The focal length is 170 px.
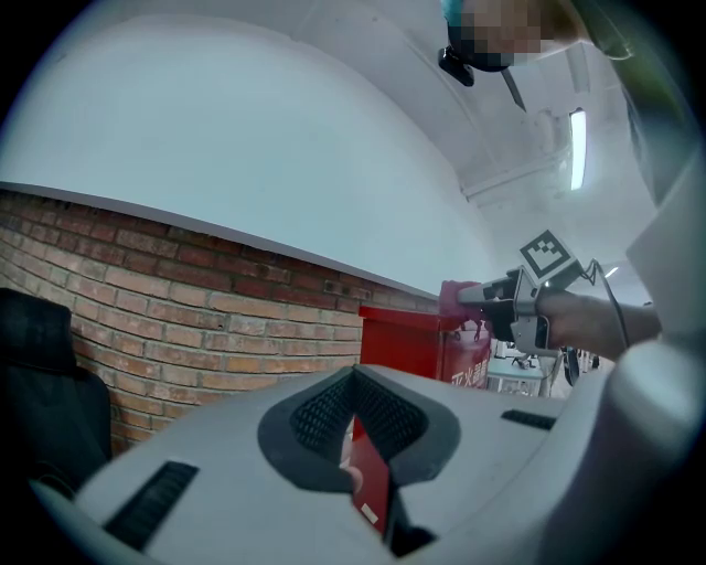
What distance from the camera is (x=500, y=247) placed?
275.8 centimetres

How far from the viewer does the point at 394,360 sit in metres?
0.271

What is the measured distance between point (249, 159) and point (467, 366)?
2.374 feet

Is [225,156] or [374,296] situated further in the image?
[374,296]

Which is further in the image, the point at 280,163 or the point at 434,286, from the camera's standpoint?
the point at 434,286

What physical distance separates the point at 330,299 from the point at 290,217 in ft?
1.064

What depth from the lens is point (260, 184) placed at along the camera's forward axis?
37.4 cm

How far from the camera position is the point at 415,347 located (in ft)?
0.800

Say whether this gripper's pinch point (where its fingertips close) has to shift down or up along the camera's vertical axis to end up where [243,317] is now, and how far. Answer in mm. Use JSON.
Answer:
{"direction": "down", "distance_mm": 47}

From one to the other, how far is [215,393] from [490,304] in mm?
683

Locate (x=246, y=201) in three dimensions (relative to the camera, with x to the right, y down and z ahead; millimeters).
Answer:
(-268, -206, 350)

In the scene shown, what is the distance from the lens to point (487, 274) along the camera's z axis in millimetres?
1875

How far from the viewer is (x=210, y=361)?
1.175 feet

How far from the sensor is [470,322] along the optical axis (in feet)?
0.924

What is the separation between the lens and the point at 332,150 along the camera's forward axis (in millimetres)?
535

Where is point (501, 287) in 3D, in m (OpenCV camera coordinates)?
(0.215, 0.006, 0.195)

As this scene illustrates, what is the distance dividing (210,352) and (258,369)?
0.151 meters

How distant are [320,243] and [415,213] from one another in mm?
624

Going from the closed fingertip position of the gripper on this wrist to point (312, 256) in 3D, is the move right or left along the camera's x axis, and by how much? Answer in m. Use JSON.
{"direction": "left", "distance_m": 0.130}

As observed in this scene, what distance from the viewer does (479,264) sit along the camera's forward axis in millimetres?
1626

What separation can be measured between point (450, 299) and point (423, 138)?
5.938 feet

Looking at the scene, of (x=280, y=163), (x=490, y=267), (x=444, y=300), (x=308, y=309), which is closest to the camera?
(x=444, y=300)

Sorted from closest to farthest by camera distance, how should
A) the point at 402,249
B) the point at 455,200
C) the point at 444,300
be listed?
the point at 444,300 < the point at 402,249 < the point at 455,200

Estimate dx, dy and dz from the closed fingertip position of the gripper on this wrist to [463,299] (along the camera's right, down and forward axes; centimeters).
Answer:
(17.9, -2.6, 14.2)

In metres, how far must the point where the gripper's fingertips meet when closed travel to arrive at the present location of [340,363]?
0.568

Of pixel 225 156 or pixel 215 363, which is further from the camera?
pixel 215 363

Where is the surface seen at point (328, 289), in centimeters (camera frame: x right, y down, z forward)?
(-9.6, 2.4, 62.1)
